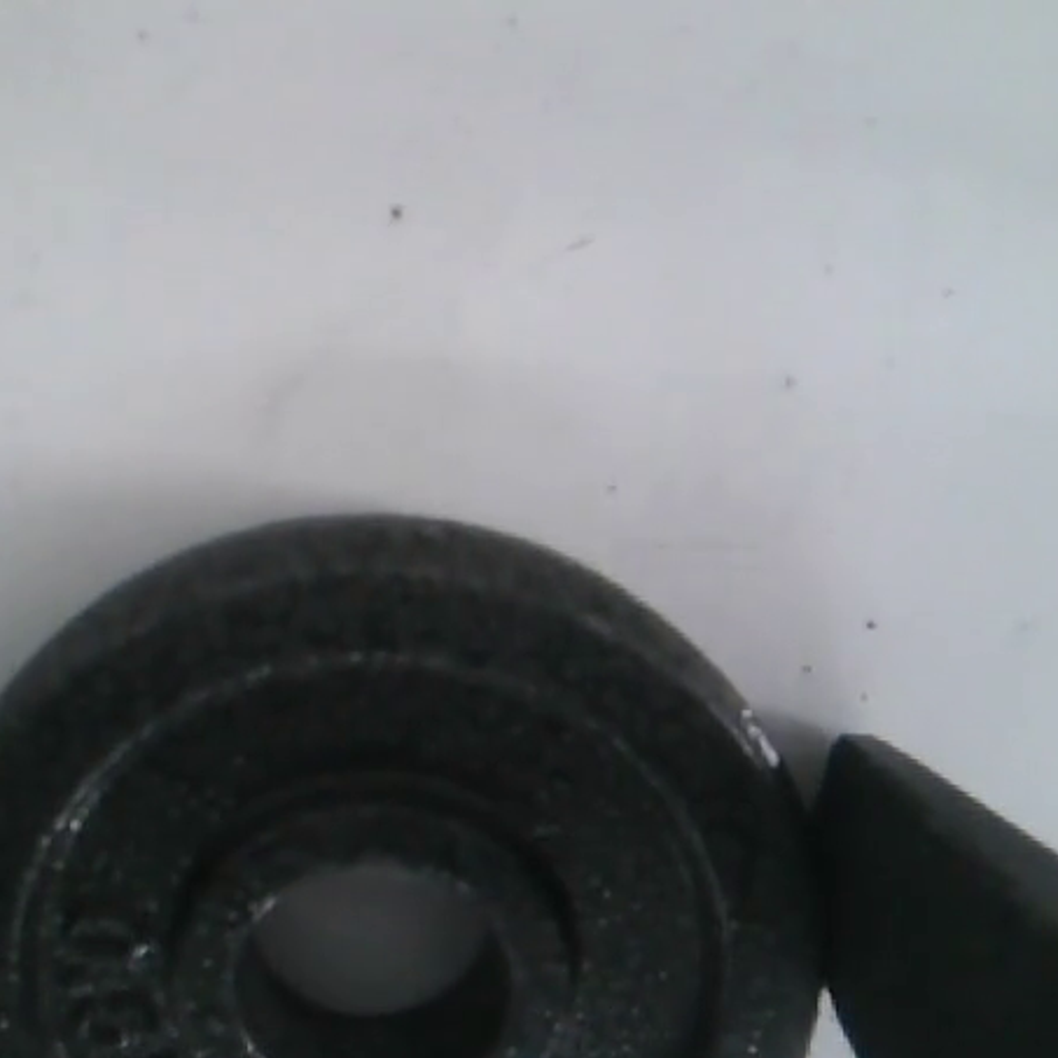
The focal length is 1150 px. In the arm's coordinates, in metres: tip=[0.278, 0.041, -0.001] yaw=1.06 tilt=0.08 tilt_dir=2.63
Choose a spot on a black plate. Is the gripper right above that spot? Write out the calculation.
Black plate: pixel (367, 704)
Going straight down, the gripper lands at: (378, 812)
Gap right in the image ≈ -0.001 m
Gap up in the image ≈ 0.019 m
Image right, in the arm's axes = (cos(yaw), sin(yaw)) = (cos(1.06), sin(1.06)) = (0.489, 0.872)
Image up, in the arm's axes = (-sin(yaw), cos(yaw)) = (-0.872, 0.489)
Move = gap right · image right + gap up · image up = -0.001 · (0.489, 0.872) + 0.019 · (-0.872, 0.489) = (-0.017, 0.008) m
New position = tip + move = (0.278, 0.041) + (-0.017, 0.008) = (0.261, 0.049) m
Distance to move = √((-0.017)² + 0.008²) = 0.019 m
Lined up (within 0.02 m)? 0.019 < 0.02, so yes
